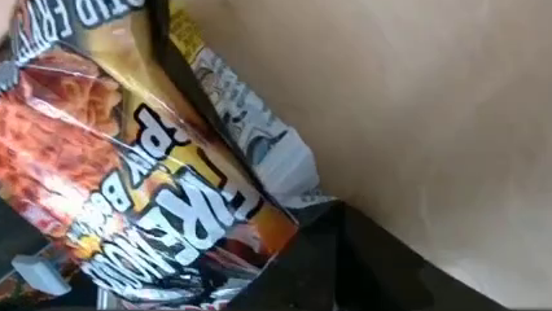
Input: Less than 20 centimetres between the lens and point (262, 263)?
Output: yes
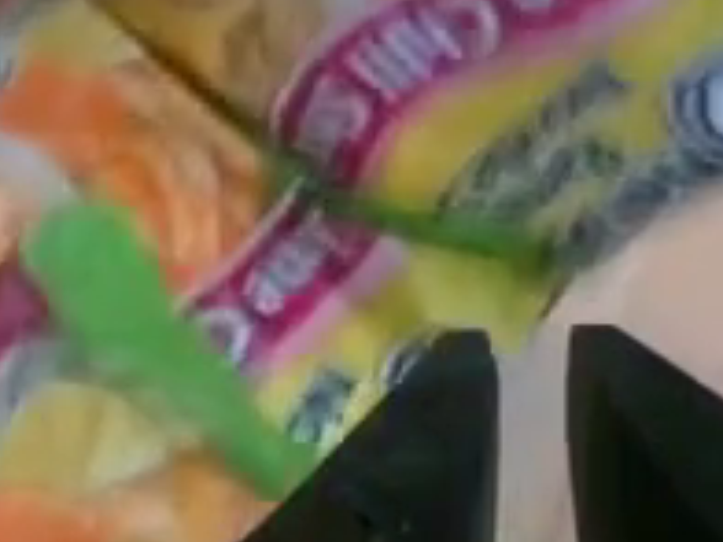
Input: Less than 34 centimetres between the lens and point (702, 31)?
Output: yes
